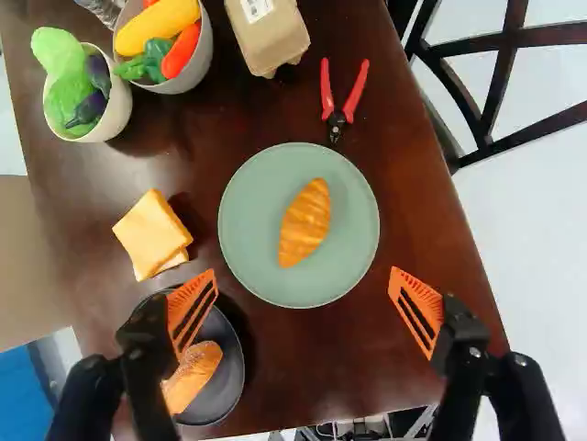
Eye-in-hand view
Query: Estimate the orange croissant at column 304, row 222's real width, not how big it looks in the image. Give it in millimetres.
Result: 67 millimetres
Query: Given the carton at column 268, row 35 and the bread roll at column 194, row 375, return the one closer to the camera.
Result: The carton
Query: Of the two, the orange croissant at column 304, row 222 and the dark plate at column 232, row 390, which is closest to the camera?
Result: The orange croissant
Query: Please, the length of the orange croissant at column 304, row 222 (millimetres)?
Result: 110 millimetres
